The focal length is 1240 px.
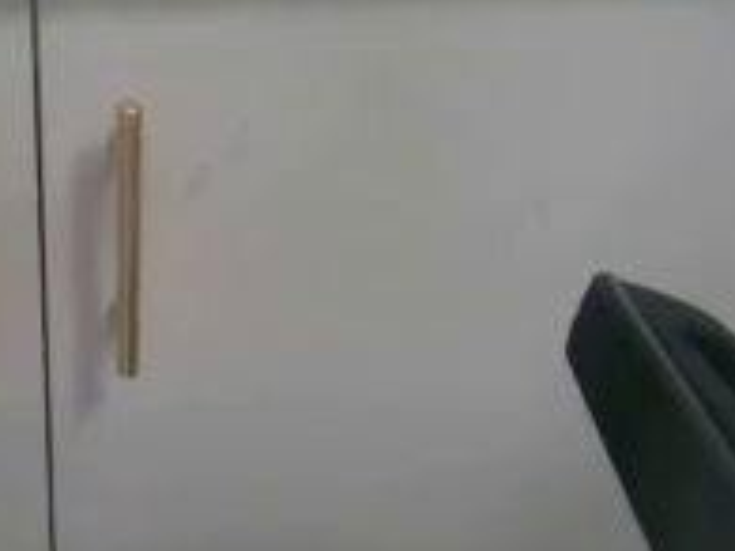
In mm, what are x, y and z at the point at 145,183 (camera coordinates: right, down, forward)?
(-105, -44, 578)

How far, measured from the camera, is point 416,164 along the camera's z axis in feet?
1.99

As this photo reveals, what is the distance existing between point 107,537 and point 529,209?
29.9 cm

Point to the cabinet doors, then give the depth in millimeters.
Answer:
(20, 367), 622 millimeters

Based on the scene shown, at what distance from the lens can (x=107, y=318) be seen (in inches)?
24.32

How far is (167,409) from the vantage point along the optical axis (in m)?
0.66

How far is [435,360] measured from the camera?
26.90 inches

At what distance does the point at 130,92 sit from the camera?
0.55 m

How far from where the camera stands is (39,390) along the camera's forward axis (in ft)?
2.08

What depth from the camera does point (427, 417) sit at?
0.71 meters

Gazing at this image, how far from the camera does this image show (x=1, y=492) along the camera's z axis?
0.67m

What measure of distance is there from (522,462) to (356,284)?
0.17 m

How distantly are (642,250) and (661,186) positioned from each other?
36 mm

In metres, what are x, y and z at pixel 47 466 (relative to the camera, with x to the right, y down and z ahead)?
(-0.177, 0.106, 0.666)
